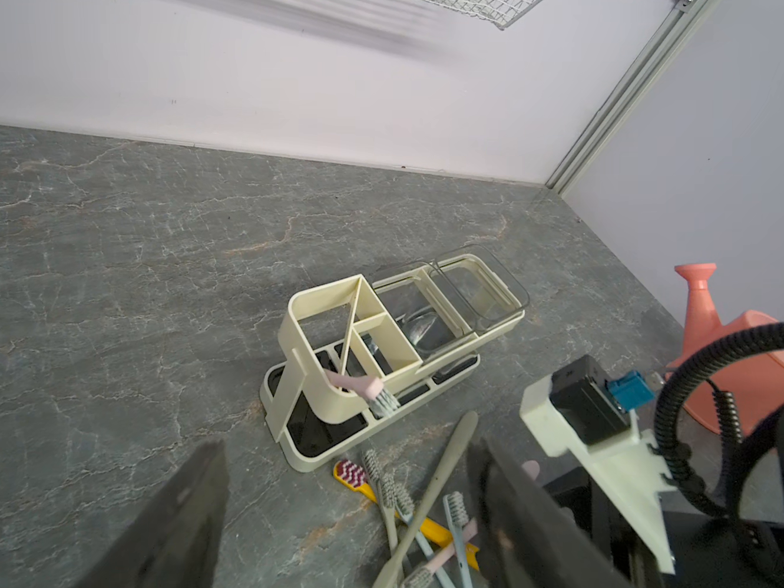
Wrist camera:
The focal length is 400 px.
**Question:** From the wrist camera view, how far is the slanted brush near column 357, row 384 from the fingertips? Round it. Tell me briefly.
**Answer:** About 15 cm from the slanted brush near column 357, row 384.

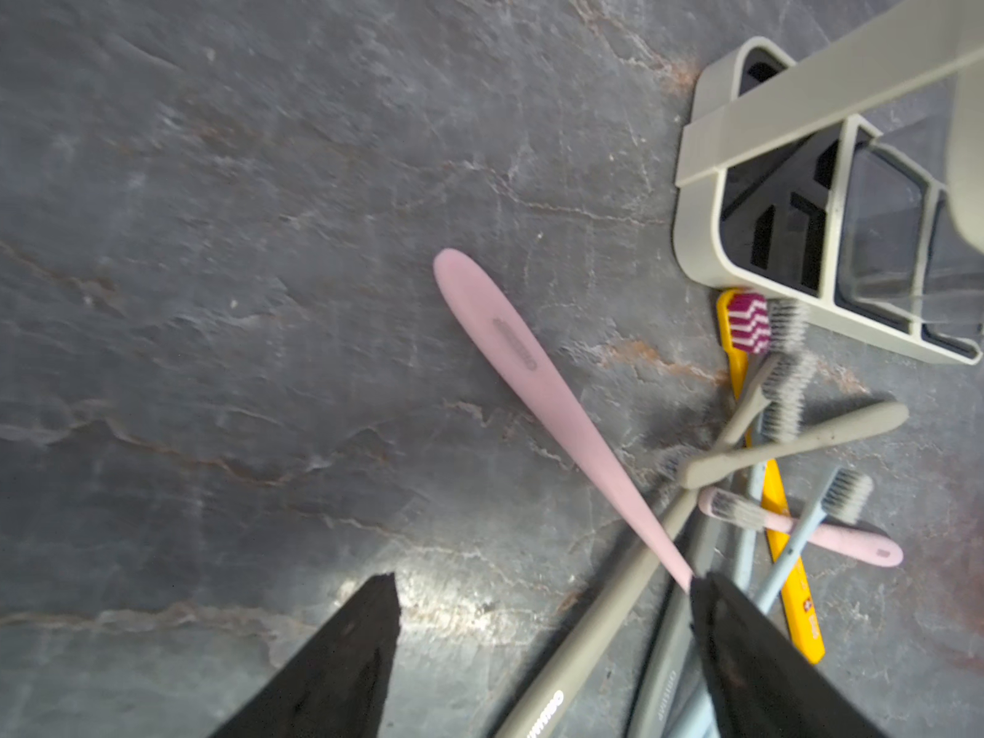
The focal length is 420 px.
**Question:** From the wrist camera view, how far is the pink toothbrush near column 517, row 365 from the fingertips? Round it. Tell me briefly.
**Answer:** About 6 cm from the pink toothbrush near column 517, row 365.

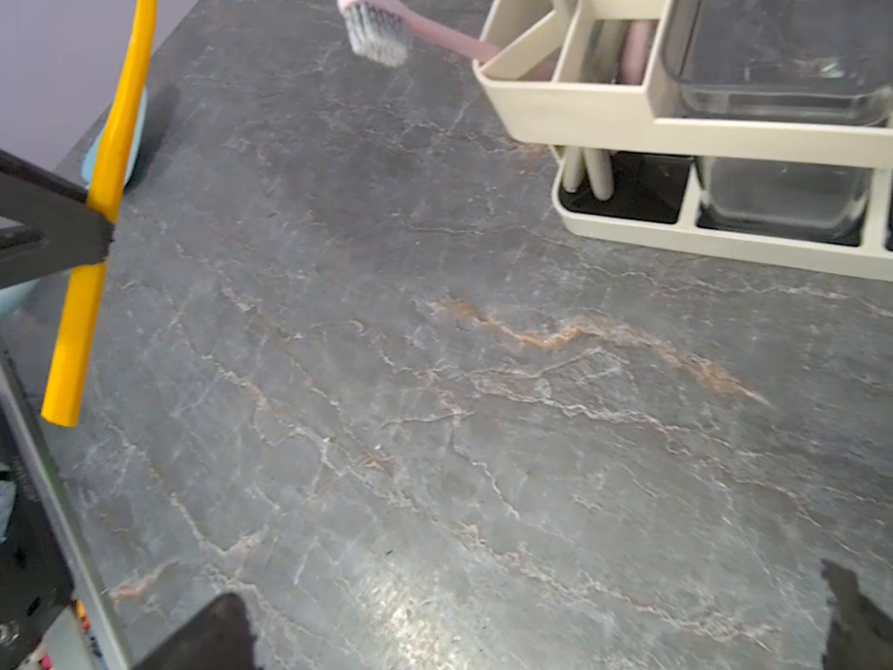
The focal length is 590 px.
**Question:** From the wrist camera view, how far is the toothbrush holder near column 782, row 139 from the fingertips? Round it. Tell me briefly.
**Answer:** About 16 cm from the toothbrush holder near column 782, row 139.

